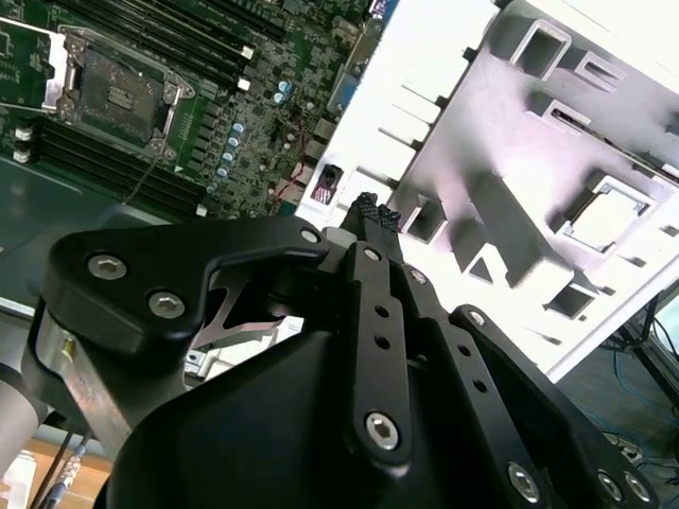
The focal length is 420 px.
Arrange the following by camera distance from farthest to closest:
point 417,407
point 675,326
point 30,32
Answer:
1. point 675,326
2. point 30,32
3. point 417,407

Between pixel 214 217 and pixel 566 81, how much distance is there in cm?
30.7

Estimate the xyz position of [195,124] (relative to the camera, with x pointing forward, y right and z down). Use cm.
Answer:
(33.4, -11.3, -10.2)

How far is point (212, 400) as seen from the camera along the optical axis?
63 mm

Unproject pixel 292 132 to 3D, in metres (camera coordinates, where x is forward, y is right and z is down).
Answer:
(0.333, -0.036, -0.095)

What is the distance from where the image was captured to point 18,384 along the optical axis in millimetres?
383

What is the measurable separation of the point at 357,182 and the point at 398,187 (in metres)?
0.037

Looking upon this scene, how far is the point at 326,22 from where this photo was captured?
293 mm

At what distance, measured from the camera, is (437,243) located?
1.327 ft

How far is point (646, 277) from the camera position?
1.379 feet

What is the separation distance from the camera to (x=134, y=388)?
69 mm

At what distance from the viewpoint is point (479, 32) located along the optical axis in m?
0.310

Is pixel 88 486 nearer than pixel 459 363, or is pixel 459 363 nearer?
pixel 459 363

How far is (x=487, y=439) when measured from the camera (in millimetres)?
69

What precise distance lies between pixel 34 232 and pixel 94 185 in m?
0.076

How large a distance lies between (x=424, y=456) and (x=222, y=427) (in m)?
0.034

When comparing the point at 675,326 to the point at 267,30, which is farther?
the point at 675,326

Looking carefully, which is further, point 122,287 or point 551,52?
point 551,52

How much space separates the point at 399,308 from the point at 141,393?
58 mm

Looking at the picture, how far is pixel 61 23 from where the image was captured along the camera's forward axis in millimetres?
299

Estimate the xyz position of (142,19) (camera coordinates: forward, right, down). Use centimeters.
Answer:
(29.5, -13.8, -16.5)

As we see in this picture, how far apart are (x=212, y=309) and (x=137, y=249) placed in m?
0.022

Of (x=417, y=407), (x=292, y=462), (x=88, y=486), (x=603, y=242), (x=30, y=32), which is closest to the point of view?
(x=292, y=462)
